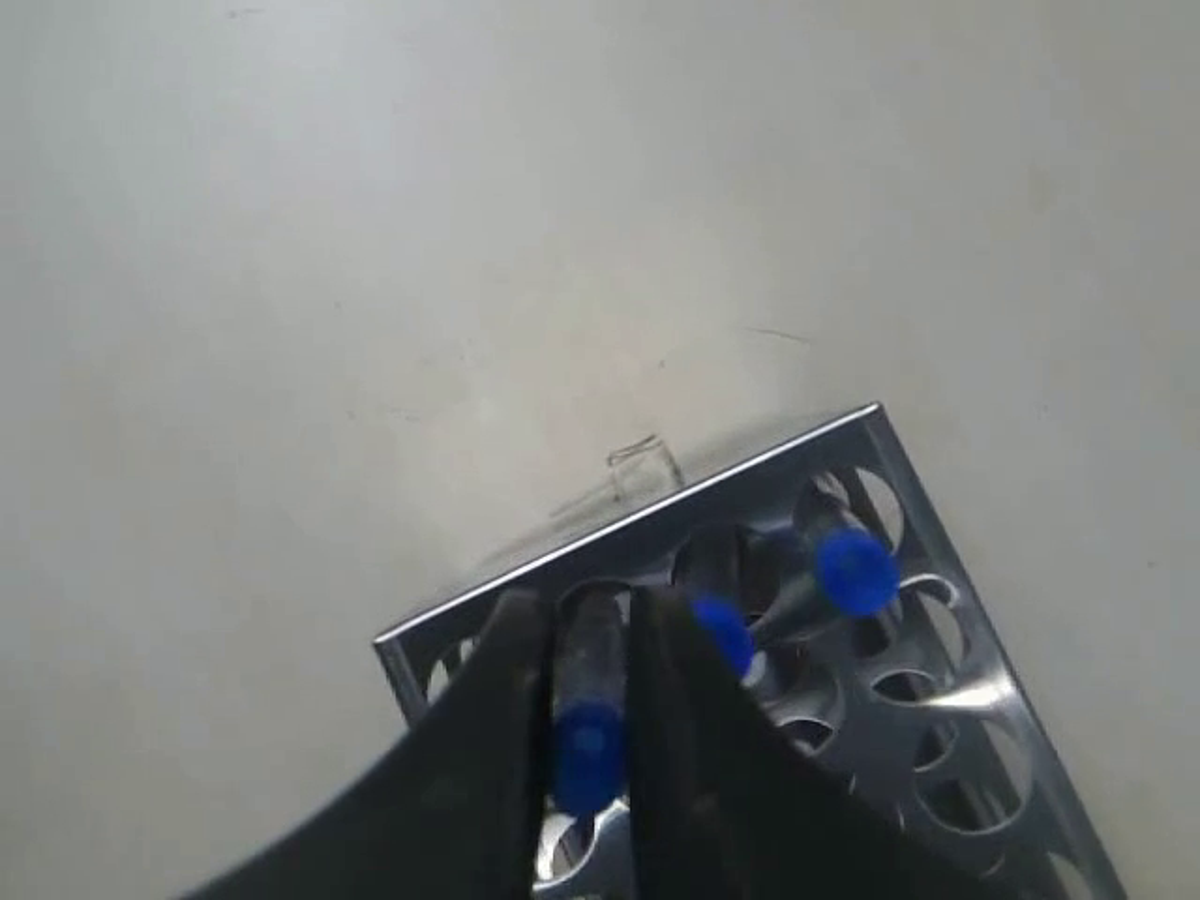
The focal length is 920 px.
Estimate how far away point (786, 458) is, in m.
0.179
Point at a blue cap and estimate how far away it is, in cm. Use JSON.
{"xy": [855, 567], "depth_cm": 14.2}
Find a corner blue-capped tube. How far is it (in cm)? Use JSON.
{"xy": [585, 749], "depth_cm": 10.6}
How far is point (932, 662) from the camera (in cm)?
17.7
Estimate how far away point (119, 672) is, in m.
0.262
